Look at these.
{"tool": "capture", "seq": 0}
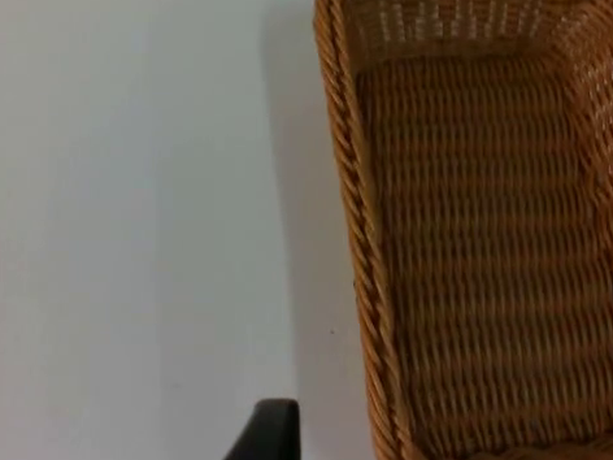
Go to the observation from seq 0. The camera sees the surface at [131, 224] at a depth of 43 cm.
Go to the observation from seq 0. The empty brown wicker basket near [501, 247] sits 44 cm from the camera.
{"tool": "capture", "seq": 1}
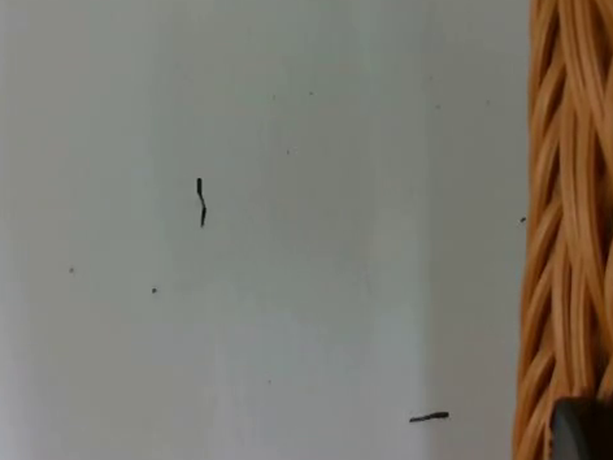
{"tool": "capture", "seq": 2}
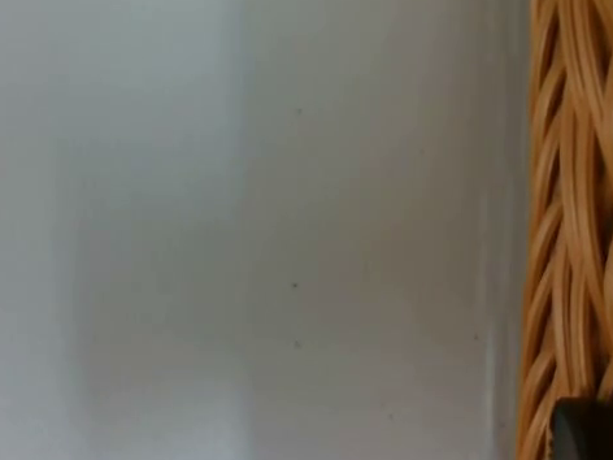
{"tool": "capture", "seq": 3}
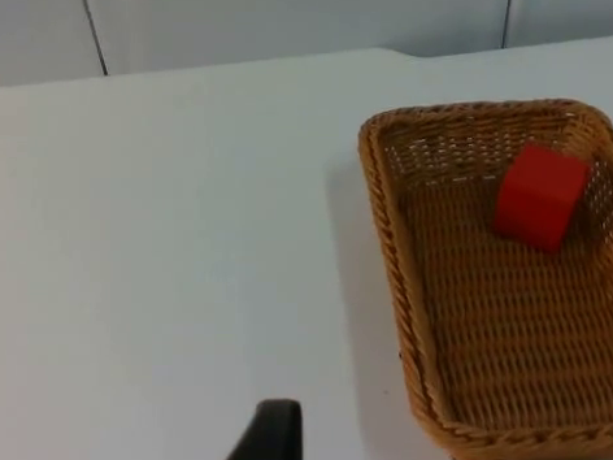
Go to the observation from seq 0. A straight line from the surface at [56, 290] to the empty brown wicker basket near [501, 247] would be 24 cm long.
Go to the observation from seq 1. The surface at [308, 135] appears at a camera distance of 24 cm.
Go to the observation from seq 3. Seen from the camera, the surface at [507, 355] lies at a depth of 50 cm.
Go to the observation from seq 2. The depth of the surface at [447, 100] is 15 cm.
